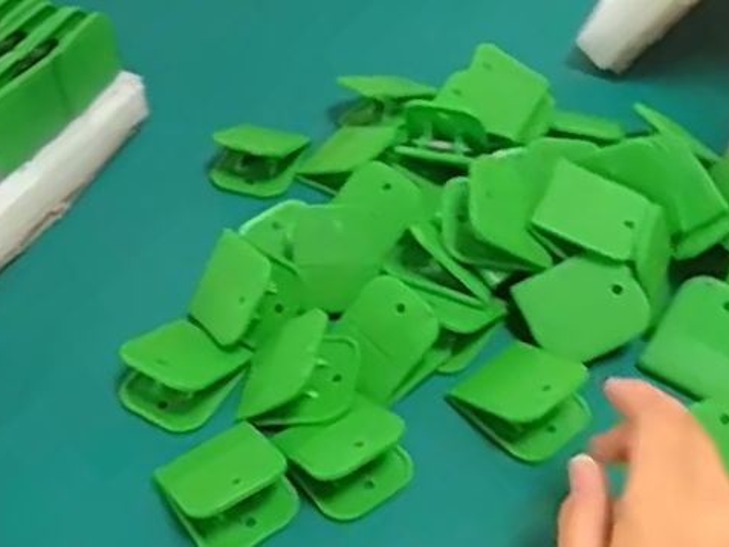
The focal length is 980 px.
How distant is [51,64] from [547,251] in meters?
0.292

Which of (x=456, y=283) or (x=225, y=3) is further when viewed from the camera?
(x=225, y=3)

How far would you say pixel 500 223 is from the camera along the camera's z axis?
471 millimetres

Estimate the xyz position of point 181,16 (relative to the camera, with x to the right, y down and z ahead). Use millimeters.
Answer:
(-204, -287, 1088)

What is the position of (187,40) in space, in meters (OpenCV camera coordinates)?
(-0.197, -0.259, 1.087)

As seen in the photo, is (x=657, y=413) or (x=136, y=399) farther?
(x=136, y=399)

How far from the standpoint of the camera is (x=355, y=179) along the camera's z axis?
53.7cm

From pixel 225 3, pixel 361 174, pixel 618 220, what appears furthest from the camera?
pixel 225 3

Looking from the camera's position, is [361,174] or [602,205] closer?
[602,205]

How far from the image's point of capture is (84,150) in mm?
564

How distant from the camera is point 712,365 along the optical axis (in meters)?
0.470

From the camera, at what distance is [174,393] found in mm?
468

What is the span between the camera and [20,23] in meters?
0.561

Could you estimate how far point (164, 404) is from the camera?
1.528 feet

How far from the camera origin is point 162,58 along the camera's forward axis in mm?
1103

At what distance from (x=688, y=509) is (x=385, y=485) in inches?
5.94

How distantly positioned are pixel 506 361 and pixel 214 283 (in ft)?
0.490

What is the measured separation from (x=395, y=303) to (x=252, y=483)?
115 millimetres

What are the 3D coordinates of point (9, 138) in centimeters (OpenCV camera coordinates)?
(-19.5, -7.4, 53.9)

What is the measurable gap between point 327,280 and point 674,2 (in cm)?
27.8

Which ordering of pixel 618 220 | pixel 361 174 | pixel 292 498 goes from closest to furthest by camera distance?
pixel 292 498
pixel 618 220
pixel 361 174

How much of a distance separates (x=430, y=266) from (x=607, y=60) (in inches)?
8.94

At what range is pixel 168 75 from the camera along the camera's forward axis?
1.106 m
